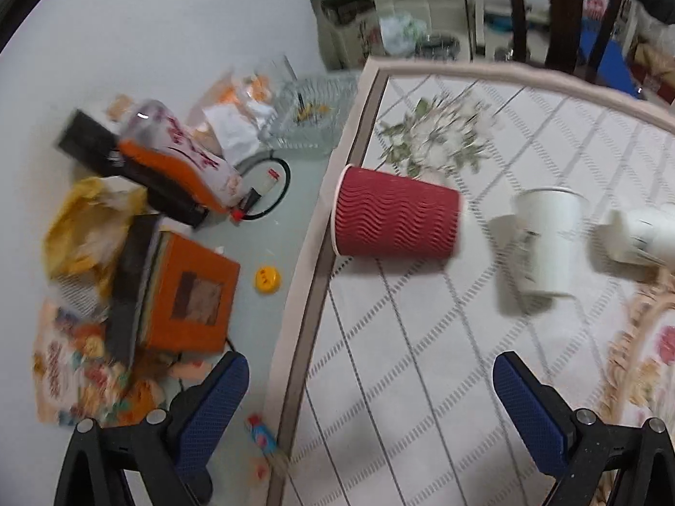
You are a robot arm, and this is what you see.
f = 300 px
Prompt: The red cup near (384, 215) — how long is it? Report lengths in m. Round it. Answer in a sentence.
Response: At its longest, the red cup near (384, 215) measures roughly 0.13 m.

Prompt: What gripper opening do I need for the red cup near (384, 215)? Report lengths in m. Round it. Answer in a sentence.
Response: The span of the red cup near (384, 215) from edge to edge is 0.08 m.

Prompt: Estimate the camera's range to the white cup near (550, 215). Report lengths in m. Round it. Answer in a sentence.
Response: The camera's distance to the white cup near (550, 215) comes out to 0.26 m.

